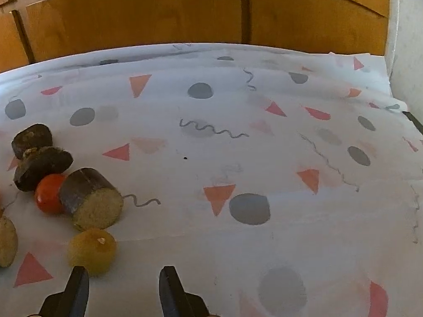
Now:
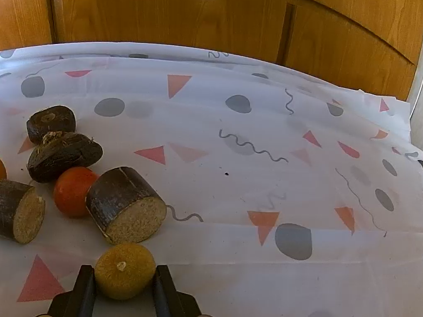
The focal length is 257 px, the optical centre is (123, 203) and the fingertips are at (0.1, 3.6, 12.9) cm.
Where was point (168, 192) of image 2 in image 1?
[129, 183]
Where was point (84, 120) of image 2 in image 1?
[60, 132]
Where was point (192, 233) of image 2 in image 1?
[150, 215]
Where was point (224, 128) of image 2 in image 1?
[184, 117]
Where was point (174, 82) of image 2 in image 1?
[136, 83]
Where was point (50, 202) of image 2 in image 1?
[35, 206]
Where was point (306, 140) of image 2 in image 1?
[270, 112]
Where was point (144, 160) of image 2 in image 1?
[110, 159]
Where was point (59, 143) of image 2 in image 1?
[34, 157]
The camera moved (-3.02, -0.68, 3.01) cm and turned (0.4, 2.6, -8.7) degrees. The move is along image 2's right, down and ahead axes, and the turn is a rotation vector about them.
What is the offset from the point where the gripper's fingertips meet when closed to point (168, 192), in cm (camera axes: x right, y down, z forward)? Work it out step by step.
In image 1: (129, 183)
Lens distortion: small
Without the rotation = (129, 183) rotated by (-0.4, -2.6, 8.7) degrees = (120, 185)
Disparity in x = 120 - 168 = -48 px
Pixels from centre = 120 - 123 = -3 px
Depth = (focal length * move right - pixels from centre * move ahead) / disparity = (257 * (-3.02) - (-3) * 3.01) / (-48) = (-776.14 - (-9.03)) / (-48) = -767.11 / (-48) = 16.0 cm
Right of the camera = (x - centre x) * depth / focal length = (168 - 123) * 16.0 / 257 = 2.8 cm
Down from the camera = (y - centre y) * depth / focal length = (192 - 203) * 16.0 / 257 = -0.7 cm
From the fingertips = (right, down, depth) - fingertips = (2.8, -0.7, 16.0) - (0.1, 3.6, 12.9) = (2.7, -4.3, 3.1) cm
Between the fingers? no
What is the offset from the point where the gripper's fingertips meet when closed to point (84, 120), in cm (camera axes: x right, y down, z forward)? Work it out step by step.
In image 1: (60, 132)
Lens distortion: small
Without the rotation = (60, 132) rotated by (-0.4, -2.6, 8.7) degrees = (59, 123)
Disparity in x = 59 - 84 = -25 px
Pixels from centre = 59 - 123 = -64 px
Depth = (focal length * move right - pixels from centre * move ahead) / disparity = (257 * (-3.02) - (-64) * 3.01) / (-25) = (-776.14 - (-192.64)) / (-25) = -583.5 / (-25) = 23.3 cm
Right of the camera ~ -3.7 cm
Down from the camera ~ -8.0 cm
From the fingertips = (right, down, depth) - fingertips = (-3.7, -8.0, 23.3) - (0.1, 3.6, 12.9) = (-3.8, -11.6, 10.4) cm
Between the fingers? no
